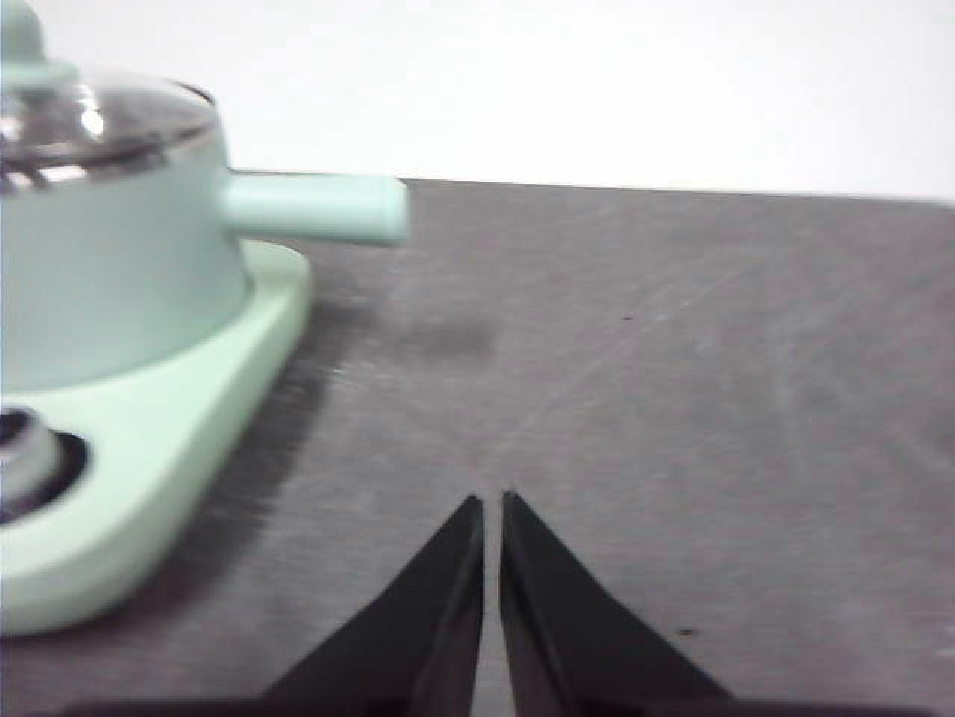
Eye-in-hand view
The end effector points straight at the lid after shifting 16.1 cm to the left and 6.5 cm up.
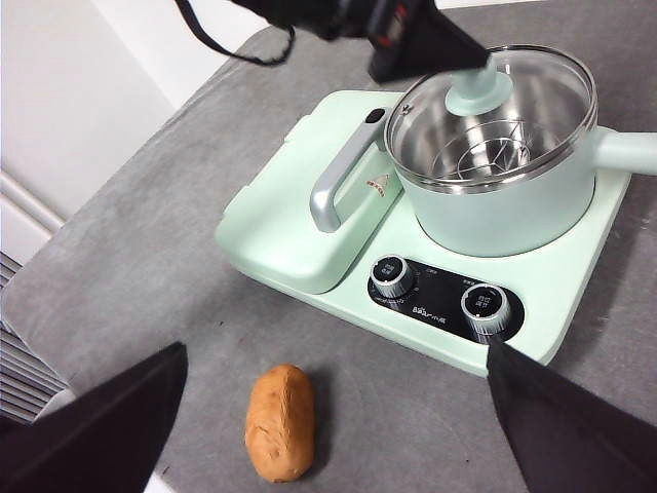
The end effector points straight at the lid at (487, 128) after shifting 12.4 cm to the right and 2.3 cm up.
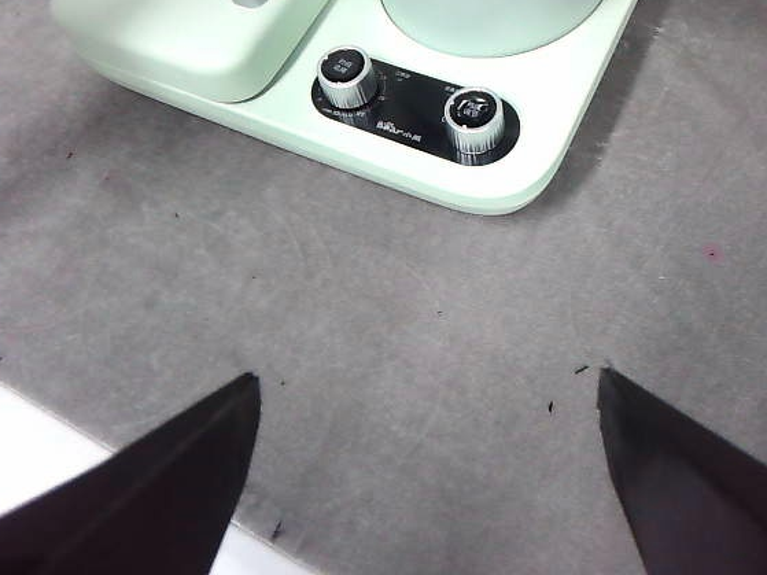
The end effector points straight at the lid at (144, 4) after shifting 17.9 cm to the left and 7.1 cm up.
